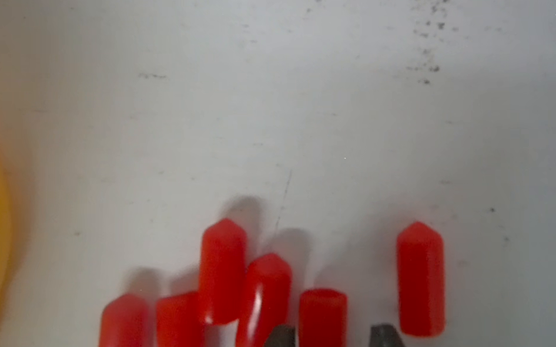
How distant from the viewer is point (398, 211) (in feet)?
0.350

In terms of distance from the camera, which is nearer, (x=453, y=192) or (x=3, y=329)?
(x=453, y=192)

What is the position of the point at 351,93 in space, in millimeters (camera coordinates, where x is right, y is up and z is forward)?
(21, 21, 109)

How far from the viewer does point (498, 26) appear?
10.0cm

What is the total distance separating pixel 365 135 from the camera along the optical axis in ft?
0.355

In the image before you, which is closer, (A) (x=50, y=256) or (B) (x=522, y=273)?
(B) (x=522, y=273)

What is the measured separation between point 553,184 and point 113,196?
0.123 metres

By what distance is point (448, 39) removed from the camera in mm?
103

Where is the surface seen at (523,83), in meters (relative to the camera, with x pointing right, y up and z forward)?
(0.067, 0.023, 0.099)

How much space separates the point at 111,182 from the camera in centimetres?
12.4

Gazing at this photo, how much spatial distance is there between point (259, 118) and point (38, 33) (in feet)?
0.246

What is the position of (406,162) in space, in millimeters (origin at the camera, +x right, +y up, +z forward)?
(36, 3, 106)

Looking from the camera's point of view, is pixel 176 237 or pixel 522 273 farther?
pixel 176 237

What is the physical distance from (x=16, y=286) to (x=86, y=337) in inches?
1.03

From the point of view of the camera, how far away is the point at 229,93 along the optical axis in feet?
0.382

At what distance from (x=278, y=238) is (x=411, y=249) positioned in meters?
0.036

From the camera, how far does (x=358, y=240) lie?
0.109 m

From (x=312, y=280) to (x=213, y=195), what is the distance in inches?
1.41

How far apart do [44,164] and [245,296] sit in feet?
0.237

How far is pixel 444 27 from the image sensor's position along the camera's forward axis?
0.103 metres

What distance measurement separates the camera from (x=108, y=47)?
124mm
